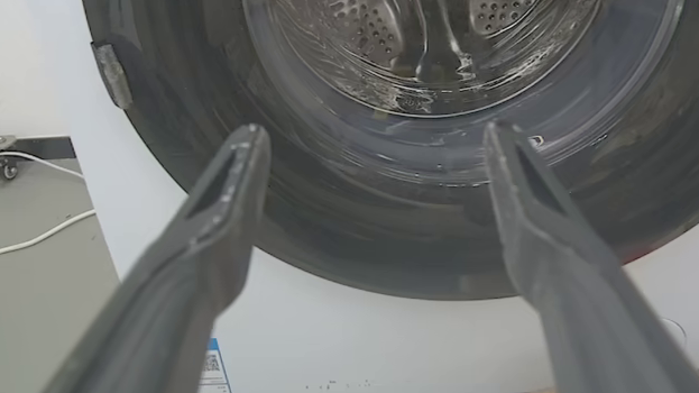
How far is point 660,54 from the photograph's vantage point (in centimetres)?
37.2

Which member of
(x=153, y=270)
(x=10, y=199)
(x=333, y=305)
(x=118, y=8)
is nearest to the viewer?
(x=153, y=270)

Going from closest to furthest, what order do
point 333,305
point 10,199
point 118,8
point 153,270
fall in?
1. point 153,270
2. point 118,8
3. point 333,305
4. point 10,199

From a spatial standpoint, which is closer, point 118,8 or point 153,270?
point 153,270

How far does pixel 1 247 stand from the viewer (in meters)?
1.012

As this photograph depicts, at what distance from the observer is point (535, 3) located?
421 mm

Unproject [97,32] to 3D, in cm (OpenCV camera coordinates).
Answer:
(-17.3, -11.3, 37.6)

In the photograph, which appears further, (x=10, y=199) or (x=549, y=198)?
(x=10, y=199)

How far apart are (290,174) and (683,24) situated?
0.311 m

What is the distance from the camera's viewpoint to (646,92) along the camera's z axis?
15.29 inches

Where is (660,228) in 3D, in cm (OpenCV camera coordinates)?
(24.4, 2.6, 42.1)

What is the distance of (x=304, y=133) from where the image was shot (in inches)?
17.62

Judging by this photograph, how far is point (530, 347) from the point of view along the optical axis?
60.5cm

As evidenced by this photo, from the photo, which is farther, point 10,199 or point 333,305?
point 10,199

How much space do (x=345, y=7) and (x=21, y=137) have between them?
1.013 metres

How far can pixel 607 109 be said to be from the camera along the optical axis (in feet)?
1.348

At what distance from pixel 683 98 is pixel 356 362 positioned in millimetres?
421

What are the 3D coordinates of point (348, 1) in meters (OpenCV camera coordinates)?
(-0.001, -0.159, 0.432)

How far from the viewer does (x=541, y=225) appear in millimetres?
79

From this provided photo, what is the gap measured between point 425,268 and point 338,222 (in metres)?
0.085

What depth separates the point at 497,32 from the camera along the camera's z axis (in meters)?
0.440

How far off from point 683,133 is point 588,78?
82 mm

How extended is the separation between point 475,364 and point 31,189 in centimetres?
95.6
